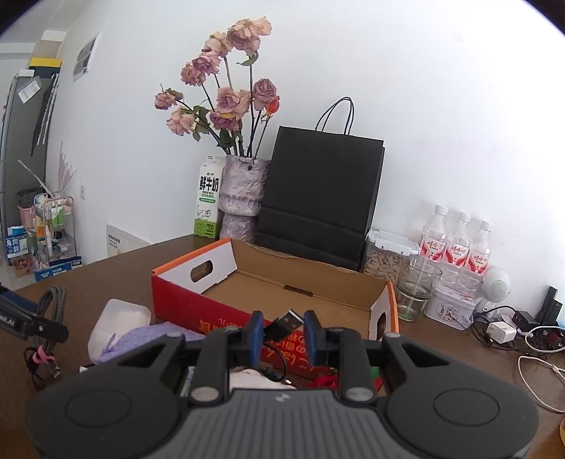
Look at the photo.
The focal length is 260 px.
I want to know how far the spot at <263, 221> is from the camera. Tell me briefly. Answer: Its depth is about 25.2 in.
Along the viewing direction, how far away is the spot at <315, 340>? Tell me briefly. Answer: I'd say 3.9 in.
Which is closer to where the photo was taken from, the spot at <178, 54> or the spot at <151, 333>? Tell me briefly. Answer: The spot at <151, 333>.
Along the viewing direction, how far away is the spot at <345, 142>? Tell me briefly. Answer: Roughly 20.3 in from the viewpoint.
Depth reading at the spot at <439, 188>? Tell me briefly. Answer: It's about 21.3 in away.
